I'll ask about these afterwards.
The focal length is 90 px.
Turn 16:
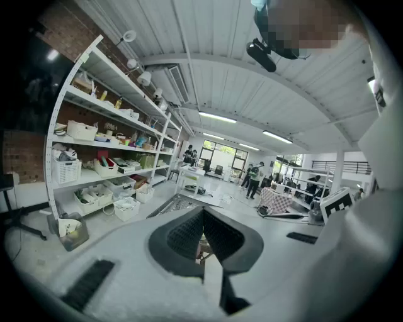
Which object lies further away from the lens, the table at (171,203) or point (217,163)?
Point (217,163).
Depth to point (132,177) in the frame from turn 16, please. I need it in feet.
6.4 feet.
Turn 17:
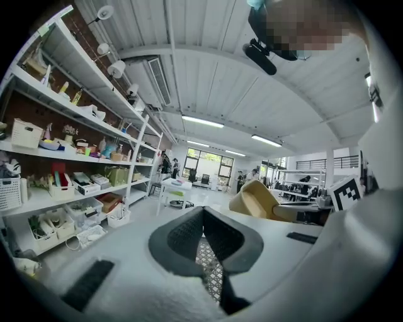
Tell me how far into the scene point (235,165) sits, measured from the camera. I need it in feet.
16.5 feet.
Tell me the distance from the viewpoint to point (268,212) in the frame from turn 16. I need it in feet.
7.2 feet.
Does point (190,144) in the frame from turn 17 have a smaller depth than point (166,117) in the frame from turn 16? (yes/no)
No.
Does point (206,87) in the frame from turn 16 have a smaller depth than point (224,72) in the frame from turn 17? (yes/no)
No.
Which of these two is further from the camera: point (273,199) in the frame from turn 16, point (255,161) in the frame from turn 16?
Point (255,161) in the frame from turn 16.
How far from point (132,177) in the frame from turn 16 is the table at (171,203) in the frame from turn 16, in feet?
5.6 feet.
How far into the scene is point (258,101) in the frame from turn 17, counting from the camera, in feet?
5.7 feet.
